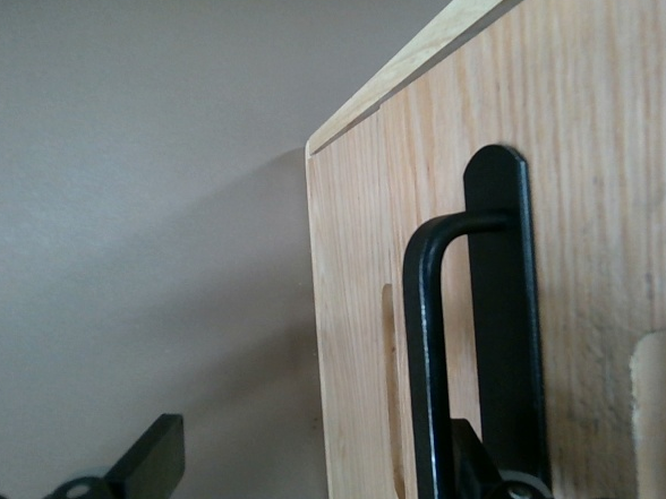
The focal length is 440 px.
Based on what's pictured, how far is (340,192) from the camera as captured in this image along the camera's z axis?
29.8 cm

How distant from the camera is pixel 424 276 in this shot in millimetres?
129

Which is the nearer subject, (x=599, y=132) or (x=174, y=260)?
(x=599, y=132)

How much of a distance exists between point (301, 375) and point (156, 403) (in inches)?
4.62

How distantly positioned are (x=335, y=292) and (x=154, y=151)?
0.18 m

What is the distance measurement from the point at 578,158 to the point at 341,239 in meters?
0.20

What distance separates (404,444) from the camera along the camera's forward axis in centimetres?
22.6

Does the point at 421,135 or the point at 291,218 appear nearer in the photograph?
the point at 421,135

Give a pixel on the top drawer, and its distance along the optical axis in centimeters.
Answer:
(543, 267), 13.0 centimeters

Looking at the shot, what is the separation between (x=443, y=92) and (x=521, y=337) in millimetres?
98

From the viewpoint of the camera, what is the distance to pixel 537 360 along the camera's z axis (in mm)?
132

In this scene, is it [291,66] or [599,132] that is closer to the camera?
[599,132]

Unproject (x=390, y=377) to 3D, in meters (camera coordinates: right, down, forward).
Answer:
(0.032, 0.072, 0.245)

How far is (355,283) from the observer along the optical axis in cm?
28.4

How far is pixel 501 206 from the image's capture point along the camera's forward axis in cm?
14.2

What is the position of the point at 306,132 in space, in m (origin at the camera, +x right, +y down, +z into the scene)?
(-0.023, -0.100, 0.381)

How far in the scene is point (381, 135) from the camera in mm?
230

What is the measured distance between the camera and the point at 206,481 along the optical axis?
1.151 feet
